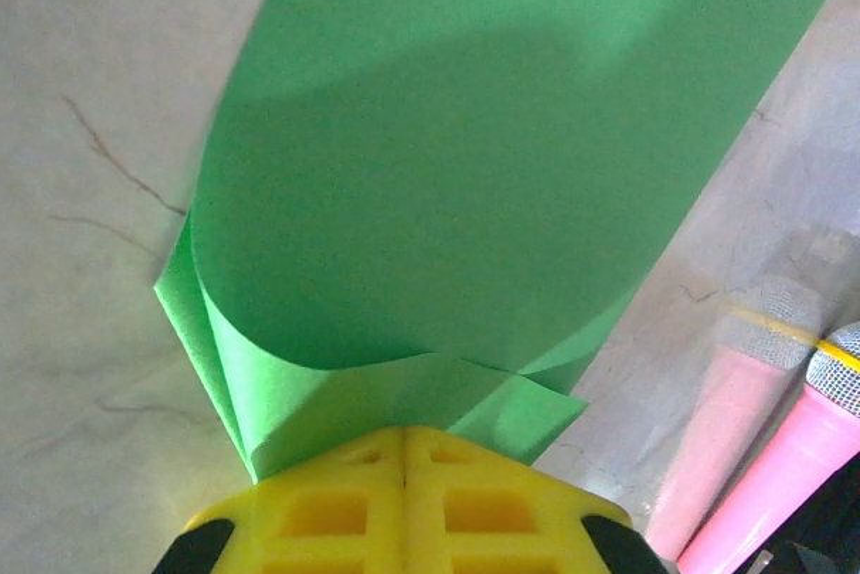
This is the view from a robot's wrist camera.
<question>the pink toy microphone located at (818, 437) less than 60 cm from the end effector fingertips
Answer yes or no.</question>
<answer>Yes</answer>
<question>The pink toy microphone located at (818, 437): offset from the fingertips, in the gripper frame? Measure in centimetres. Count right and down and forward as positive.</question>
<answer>21.9, 14.3, 14.6</answer>
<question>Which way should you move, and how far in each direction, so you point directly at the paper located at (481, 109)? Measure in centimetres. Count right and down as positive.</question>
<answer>1.0, -5.6</answer>
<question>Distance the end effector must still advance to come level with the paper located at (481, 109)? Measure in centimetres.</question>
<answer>0.6</answer>
